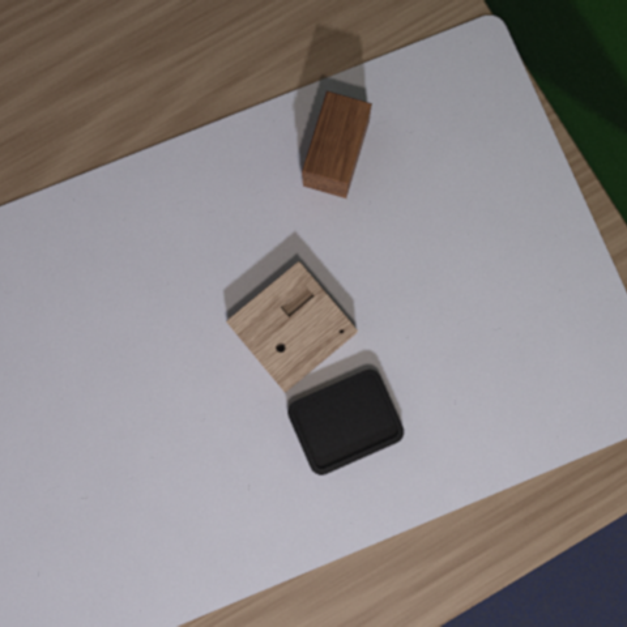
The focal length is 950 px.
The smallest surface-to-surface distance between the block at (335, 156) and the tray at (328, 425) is 159 millimetres.
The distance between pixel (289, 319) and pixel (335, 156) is 149 millimetres.
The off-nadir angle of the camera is 7 deg.
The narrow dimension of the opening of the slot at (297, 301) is 12 millimetres.
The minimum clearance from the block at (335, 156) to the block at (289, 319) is 72 millimetres.
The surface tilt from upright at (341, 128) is 90 deg.
